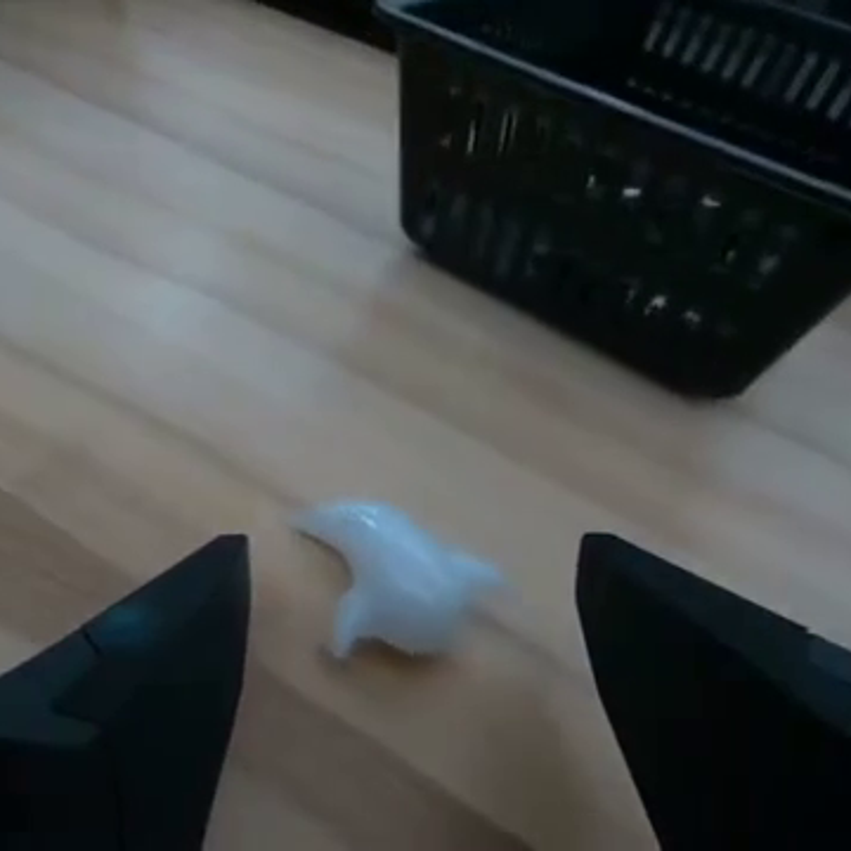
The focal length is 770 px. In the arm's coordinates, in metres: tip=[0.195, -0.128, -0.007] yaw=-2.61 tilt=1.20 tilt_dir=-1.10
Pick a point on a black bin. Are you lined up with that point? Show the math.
Black bin: pixel (681, 157)
Going straight down, the gripper lands at: (414, 559)
Error right in the picture ≈ 0.043 m
Error up in the picture ≈ 0.062 m
Picture right, in the arm's axes = (cos(yaw), sin(yaw)) = (cos(-2.61), sin(-2.61)) = (-0.862, -0.507)
Picture up, in the arm's axes = (-sin(yaw), cos(yaw)) = (0.507, -0.862)
Move = error right * picture right + error up * picture up = 0.043 * (-0.862, -0.507) + 0.062 * (0.507, -0.862) = (-0.006, -0.075) m
Goal = tip + move = (0.195, -0.128) + (-0.006, -0.075) = (0.189, -0.203) m
Length of the move = sqrt((-0.006)^2 + (-0.075)^2) = 0.075 m
Lined up (within 0.02 m)? 0.075 >= 0.02, so no
